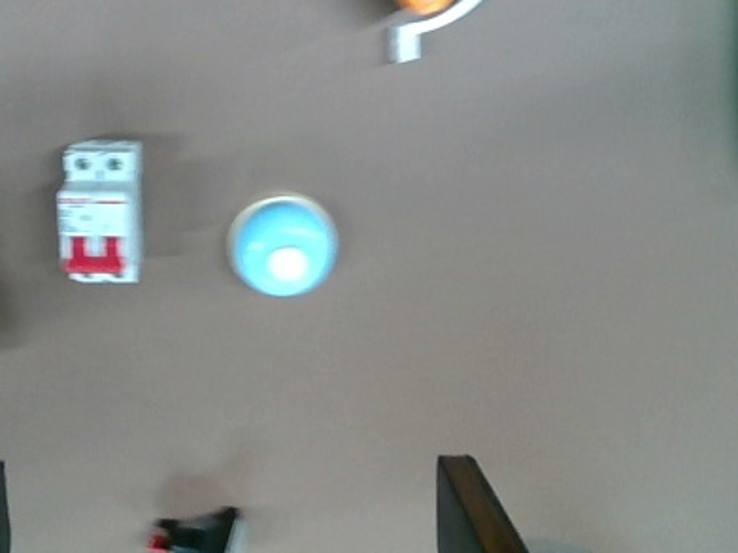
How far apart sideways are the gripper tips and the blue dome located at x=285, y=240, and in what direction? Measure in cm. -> Right: 2.2 cm
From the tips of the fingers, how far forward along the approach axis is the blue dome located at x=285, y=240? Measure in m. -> 0.268 m
